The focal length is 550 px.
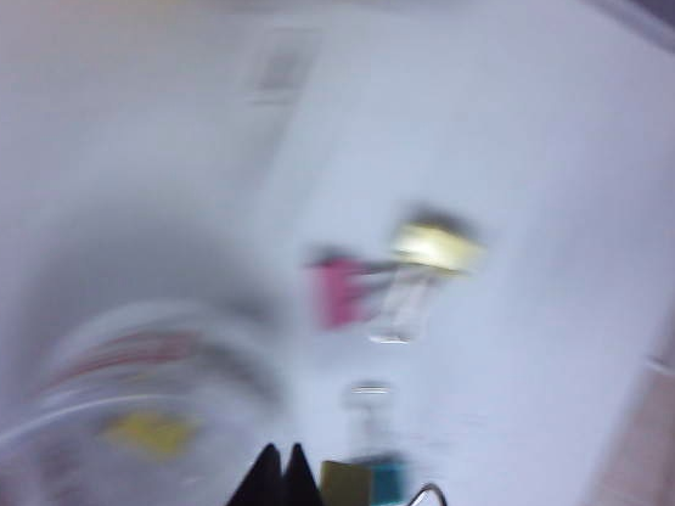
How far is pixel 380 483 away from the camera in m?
0.22

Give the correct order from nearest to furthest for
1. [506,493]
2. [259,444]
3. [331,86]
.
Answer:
[331,86] → [259,444] → [506,493]

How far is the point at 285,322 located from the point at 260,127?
0.07m

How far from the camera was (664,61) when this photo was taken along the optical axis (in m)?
0.22

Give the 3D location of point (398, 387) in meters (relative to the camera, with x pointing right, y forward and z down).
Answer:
(0.025, 0.227, 0.055)

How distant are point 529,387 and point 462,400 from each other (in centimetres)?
3.0

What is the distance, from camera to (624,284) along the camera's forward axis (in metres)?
0.23

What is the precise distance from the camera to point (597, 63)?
0.22 meters

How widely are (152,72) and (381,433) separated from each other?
164 millimetres

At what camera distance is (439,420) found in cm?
23.2

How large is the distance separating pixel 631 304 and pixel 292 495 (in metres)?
0.20

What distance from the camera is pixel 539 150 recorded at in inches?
8.63

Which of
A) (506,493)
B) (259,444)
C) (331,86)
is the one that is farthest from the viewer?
(506,493)

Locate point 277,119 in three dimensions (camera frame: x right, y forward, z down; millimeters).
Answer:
(-22, 202, -49)

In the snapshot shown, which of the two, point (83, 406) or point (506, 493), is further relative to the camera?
point (506, 493)

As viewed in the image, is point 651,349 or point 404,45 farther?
point 651,349

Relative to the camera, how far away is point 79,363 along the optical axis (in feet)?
0.68

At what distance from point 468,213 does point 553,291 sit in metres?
0.05

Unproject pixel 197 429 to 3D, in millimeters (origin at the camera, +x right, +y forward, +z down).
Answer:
(-55, 219, 69)

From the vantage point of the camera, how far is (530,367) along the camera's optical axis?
23.4 cm

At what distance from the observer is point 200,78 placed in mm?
196

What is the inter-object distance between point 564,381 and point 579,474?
45mm
